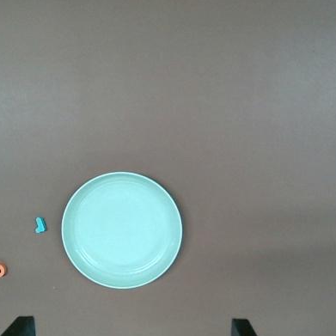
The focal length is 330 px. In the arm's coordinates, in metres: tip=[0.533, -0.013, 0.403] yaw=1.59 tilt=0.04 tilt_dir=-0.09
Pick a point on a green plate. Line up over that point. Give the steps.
Green plate: pixel (123, 229)
Spot straight below the gripper: (150, 204)
Error right in the picture ≈ -0.048 m
Error up in the picture ≈ -0.044 m
Picture right, in the arm's axes = (cos(yaw), sin(yaw)) = (cos(1.59), sin(1.59)) = (-0.019, 1.000)
Picture up, in the arm's axes = (-sin(yaw), cos(yaw)) = (-1.000, -0.019)
Move = error right · picture right + error up · picture up = -0.048 · (-0.019, 1.000) + (-0.044) · (-1.000, -0.019) = (0.045, -0.047) m
Target = tip + move = (0.533, -0.013) + (0.045, -0.047) = (0.578, -0.060) m
Distance to move = √(0.045² + (-0.047)²) = 0.065 m
Lined up before moving (within 0.02 m)? 0.065 ≥ 0.02, so no
